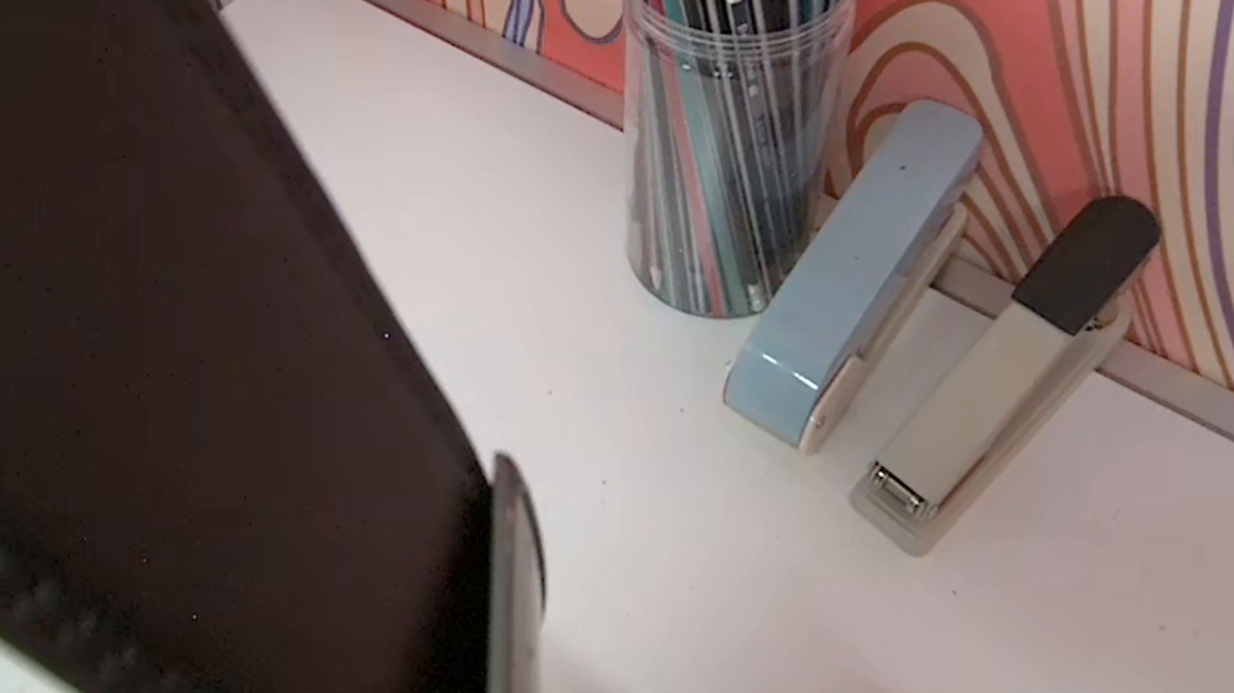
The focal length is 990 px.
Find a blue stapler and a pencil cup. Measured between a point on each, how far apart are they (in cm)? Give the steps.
Blue stapler: at (825, 330), depth ≈ 38.9 cm
Pencil cup: at (726, 95), depth ≈ 37.3 cm
Gap across the image ≈ 9.4 cm
Depth gap = 38.9 − 37.3 = 1.6 cm
Straight-line distance = √(gap across the image² + depth gap²) = √(9.4² + 1.6²) = 9.5 cm
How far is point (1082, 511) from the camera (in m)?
0.379
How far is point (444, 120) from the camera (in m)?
0.558
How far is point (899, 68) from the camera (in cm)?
45.2
